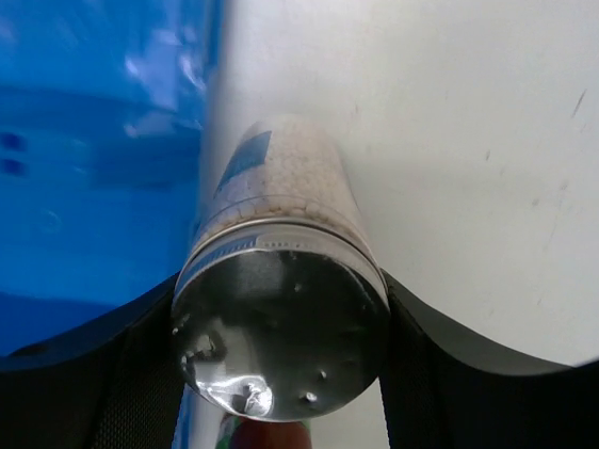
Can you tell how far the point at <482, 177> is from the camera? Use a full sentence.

From the viewpoint of this photo, the point at <482, 177> is 29.1 cm away.

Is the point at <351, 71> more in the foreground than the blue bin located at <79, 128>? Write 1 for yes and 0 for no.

0

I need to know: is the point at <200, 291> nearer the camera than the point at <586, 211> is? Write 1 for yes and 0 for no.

1

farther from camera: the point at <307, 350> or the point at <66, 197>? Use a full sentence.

Of the point at <307, 350> and the point at <66, 197>, the more distant from the viewpoint is the point at <66, 197>.

